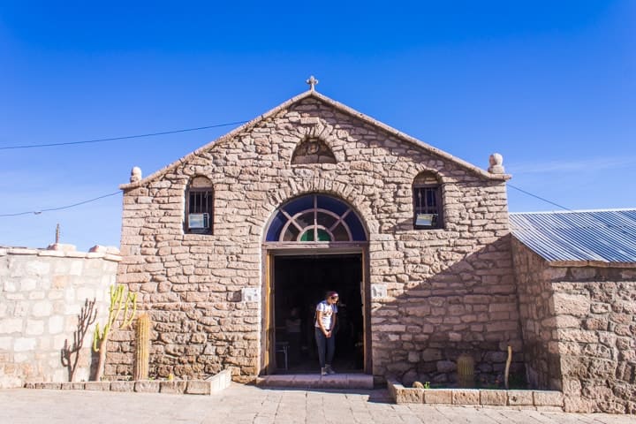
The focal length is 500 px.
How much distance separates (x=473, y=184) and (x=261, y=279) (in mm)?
4414

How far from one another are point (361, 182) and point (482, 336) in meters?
3.57

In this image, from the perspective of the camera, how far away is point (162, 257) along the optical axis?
962 cm

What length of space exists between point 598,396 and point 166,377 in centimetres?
706

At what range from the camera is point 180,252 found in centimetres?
959

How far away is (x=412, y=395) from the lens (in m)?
7.34

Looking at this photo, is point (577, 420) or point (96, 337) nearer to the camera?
point (577, 420)

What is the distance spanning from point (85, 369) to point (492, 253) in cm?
761

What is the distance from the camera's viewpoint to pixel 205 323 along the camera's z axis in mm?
9266

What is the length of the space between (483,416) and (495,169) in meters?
4.76

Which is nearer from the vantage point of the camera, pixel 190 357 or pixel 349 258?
pixel 190 357

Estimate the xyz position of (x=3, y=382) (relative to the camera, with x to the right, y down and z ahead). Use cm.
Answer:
(-487, 265, 779)

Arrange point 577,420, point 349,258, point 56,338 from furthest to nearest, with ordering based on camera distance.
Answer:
point 349,258 → point 56,338 → point 577,420

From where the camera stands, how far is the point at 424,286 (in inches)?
361

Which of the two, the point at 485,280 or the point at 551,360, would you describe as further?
the point at 485,280

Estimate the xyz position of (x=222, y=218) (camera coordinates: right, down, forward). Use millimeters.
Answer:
(-1843, 127, 9680)

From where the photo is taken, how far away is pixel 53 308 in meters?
8.42

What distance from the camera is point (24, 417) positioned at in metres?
5.88

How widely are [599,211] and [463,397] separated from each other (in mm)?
6312

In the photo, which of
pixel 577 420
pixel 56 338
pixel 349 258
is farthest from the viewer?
pixel 349 258

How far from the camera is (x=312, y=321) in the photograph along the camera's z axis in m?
14.2

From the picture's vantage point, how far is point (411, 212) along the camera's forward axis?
951 cm

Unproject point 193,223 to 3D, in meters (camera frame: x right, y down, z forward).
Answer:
(-2.42, 0.21, 9.76)
